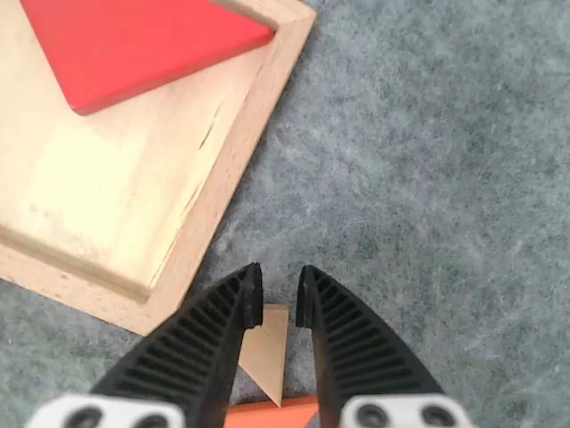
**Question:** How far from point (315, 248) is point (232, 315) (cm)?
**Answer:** ~5.2cm

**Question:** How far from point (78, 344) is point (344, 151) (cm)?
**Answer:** ~11.6cm

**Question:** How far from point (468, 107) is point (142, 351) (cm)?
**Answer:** ~14.0cm

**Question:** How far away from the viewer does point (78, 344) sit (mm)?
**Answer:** ~139mm

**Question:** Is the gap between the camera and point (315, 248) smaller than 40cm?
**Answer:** yes

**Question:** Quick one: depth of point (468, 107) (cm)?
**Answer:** ~15.5cm

